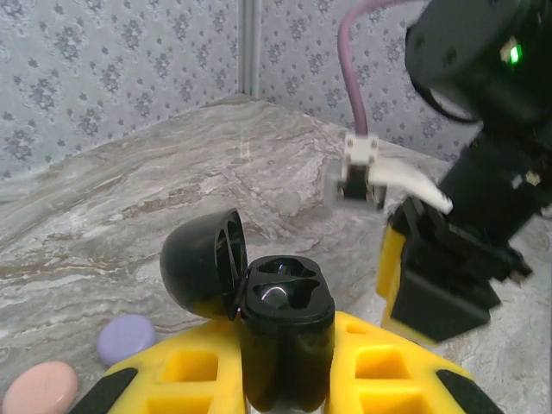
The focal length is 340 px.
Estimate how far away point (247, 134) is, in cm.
67.9
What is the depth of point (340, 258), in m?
0.427
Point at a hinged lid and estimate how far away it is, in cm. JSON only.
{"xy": [203, 254], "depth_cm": 6.6}
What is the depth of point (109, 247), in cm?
41.1
